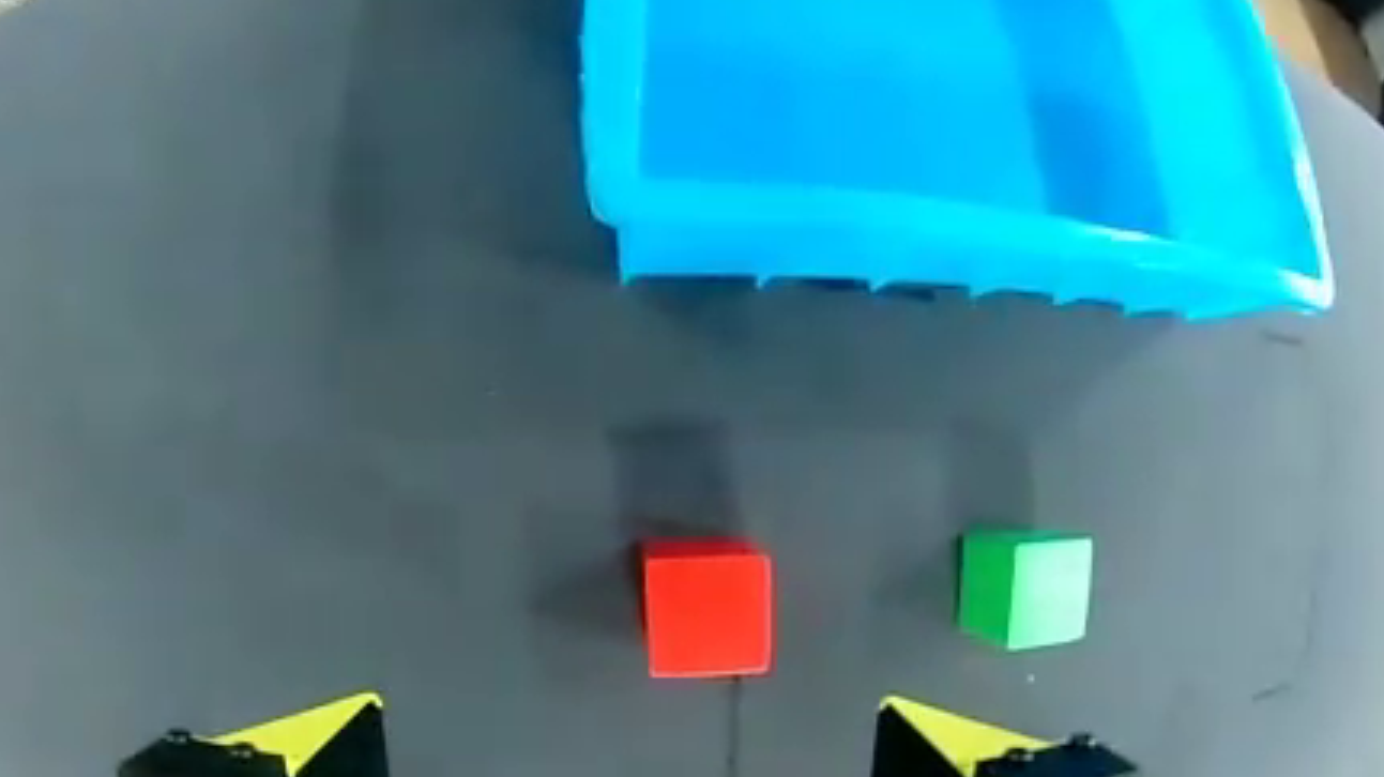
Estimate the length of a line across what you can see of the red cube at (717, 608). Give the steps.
Real size ~ 3.2 cm
Edges: (640, 608), (775, 608)
Size in the image = 775 - 640 = 135 px
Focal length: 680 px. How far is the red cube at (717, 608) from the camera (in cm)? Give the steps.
Depth = focal length * real size / size in the image = 680 * 3.2 / 135 = 16.1 cm
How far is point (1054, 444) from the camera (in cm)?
18.5
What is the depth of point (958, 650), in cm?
18.5
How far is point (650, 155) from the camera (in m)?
0.18
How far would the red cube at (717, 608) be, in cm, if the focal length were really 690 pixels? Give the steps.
Depth = focal length * real size / size in the image = 690 * 3.2 / 135 = 16.4 cm
